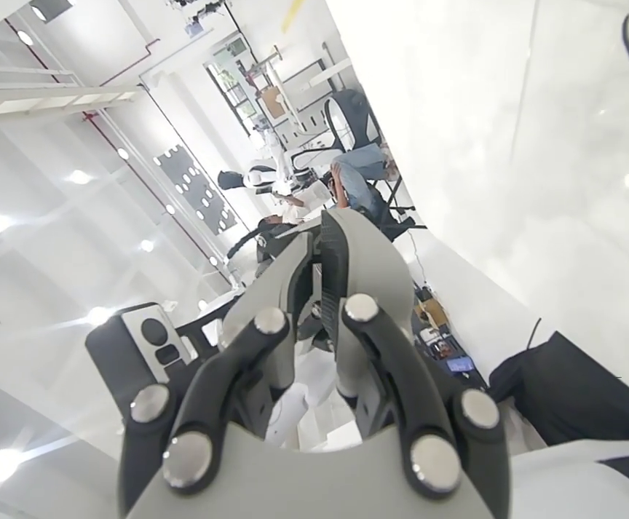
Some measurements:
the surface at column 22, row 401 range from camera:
137.4in
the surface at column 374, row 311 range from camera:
3.4in
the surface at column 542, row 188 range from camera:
9.1in
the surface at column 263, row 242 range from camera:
8.6in
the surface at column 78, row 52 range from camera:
204.4in
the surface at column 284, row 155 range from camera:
110.0in
